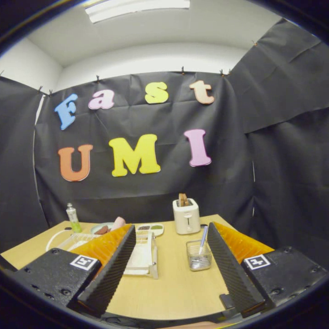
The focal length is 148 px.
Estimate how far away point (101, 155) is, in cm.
96.3
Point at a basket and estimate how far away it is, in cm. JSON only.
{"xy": [199, 256], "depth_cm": 37.3}
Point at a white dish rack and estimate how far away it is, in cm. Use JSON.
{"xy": [144, 256], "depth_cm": 45.9}
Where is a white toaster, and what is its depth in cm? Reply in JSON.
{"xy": [186, 216], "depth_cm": 66.0}
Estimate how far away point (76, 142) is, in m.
0.937
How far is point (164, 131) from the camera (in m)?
1.024
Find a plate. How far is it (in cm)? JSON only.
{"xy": [96, 229], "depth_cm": 71.1}
